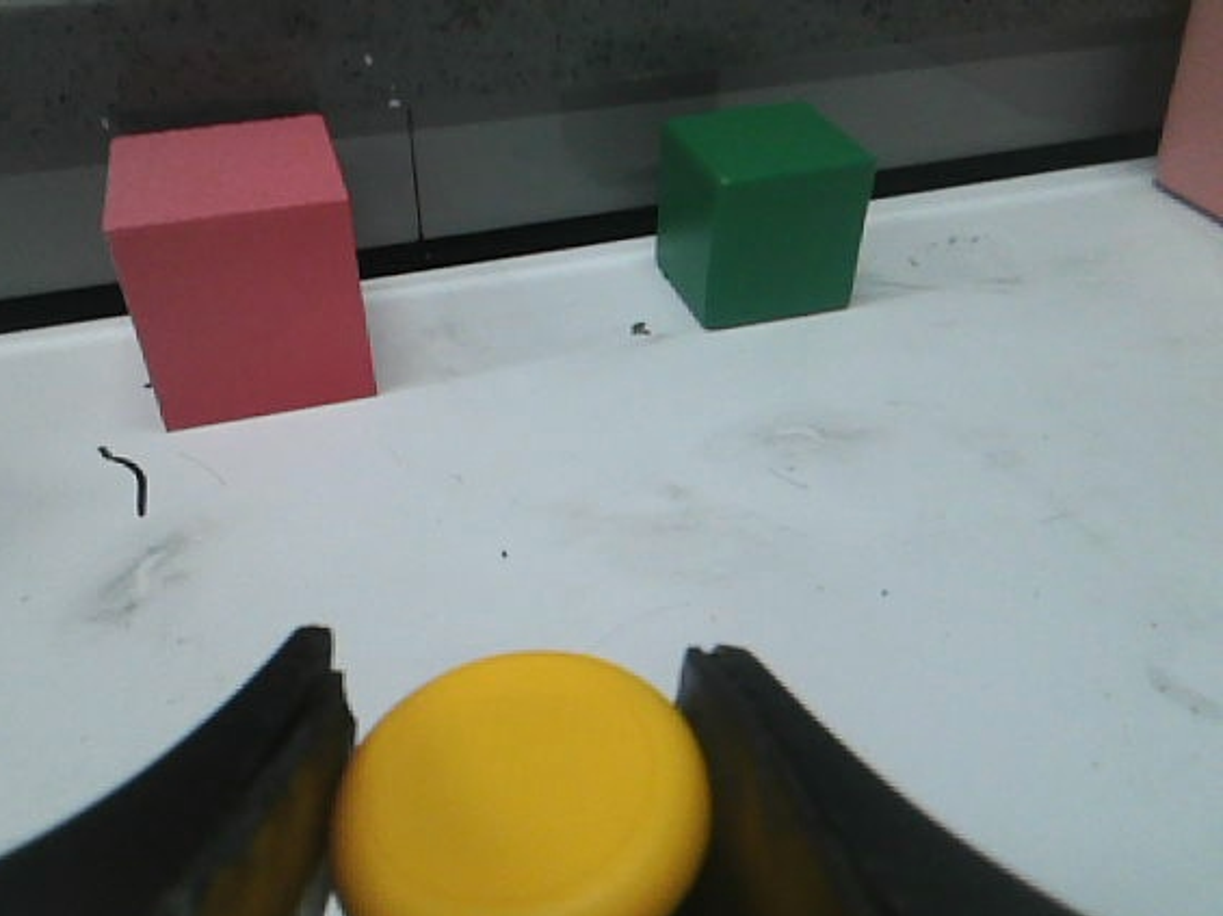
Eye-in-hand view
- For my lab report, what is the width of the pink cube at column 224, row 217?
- About 5.7 cm, judging by the image.
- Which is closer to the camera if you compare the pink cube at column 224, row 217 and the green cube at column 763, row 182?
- The pink cube is nearer the lens.
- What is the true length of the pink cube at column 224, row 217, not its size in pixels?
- I'd guess 8.1 cm.
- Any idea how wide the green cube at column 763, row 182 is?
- Around 6.3 cm across.
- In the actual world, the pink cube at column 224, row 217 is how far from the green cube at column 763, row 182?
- Roughly 14.7 cm.
